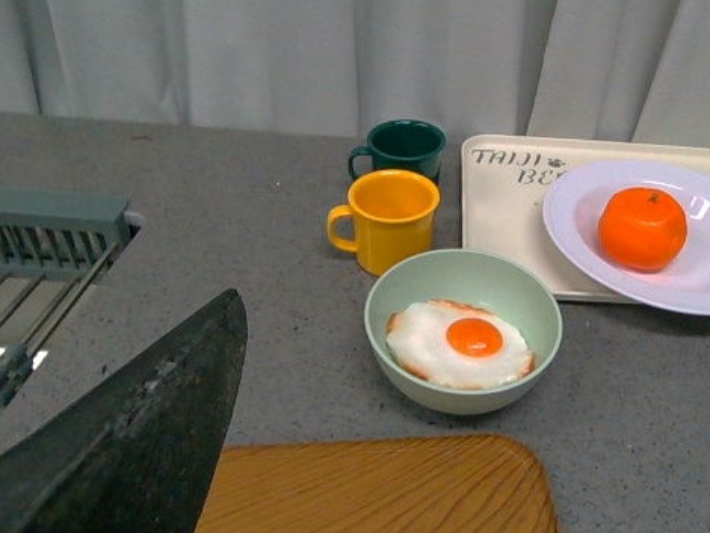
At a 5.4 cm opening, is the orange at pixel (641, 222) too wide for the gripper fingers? Yes.
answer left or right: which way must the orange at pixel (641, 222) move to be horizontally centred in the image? Left.
